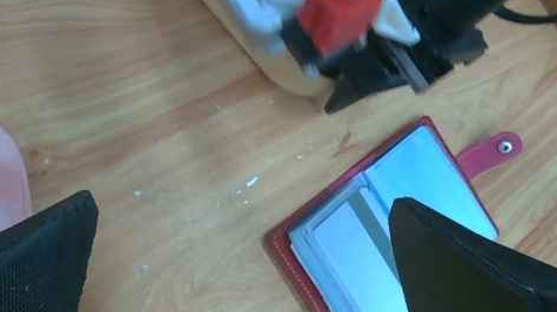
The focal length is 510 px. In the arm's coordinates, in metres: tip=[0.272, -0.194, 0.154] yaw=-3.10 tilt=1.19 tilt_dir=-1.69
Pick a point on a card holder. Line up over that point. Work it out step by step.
Card holder: pixel (501, 148)
Spot straight below the gripper: (142, 239)
Gap right in the picture ≈ 0.257 m
Gap up in the picture ≈ 0.080 m
Picture right, in the arm's axes = (cos(yaw), sin(yaw)) = (cos(-3.10), sin(-3.10)) = (-0.999, -0.042)
Picture up, in the arm's axes = (-sin(yaw), cos(yaw)) = (0.042, -0.999)
Move = gap right × picture right + gap up × picture up = 0.257 × (-0.999, -0.042) + 0.080 × (0.042, -0.999) = (-0.253, -0.091) m
Goal = tip + move = (0.272, -0.194) + (-0.253, -0.091) = (0.019, -0.285) m
Length of the move = √((-0.253)² + (-0.091)²) = 0.269 m
Lined up to begin with (within 0.02 m)? 0.269 ≥ 0.02, so no
